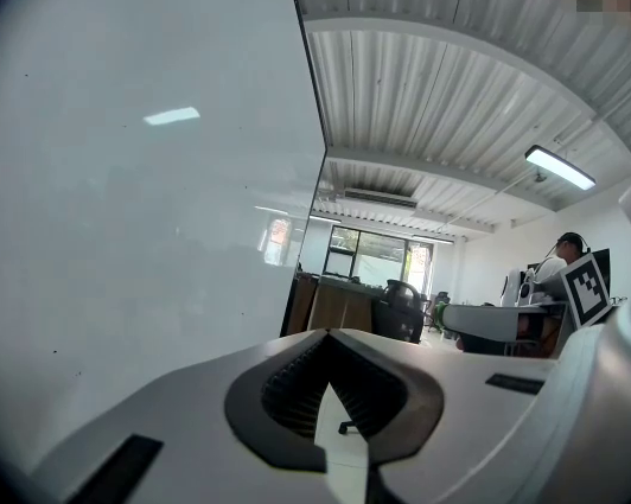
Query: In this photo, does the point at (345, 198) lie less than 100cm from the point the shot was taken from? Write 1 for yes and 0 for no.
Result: 0
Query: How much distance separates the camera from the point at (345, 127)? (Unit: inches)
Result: About 75.6in from the camera.
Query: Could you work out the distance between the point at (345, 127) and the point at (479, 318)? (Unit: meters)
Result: I get 2.433m.
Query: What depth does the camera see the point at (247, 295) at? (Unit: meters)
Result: Close to 0.376m.
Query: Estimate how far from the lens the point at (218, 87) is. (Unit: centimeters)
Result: Approximately 15.8cm.
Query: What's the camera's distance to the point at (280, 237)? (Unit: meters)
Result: It's roughly 0.484m from the lens.
